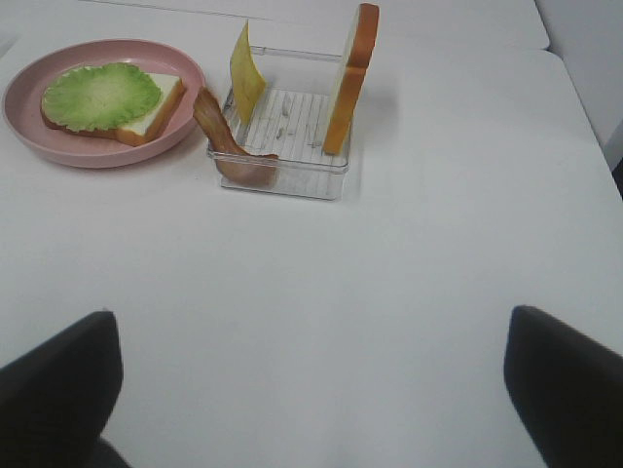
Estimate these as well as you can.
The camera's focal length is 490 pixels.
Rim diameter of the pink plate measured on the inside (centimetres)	19.3
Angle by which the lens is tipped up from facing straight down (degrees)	39
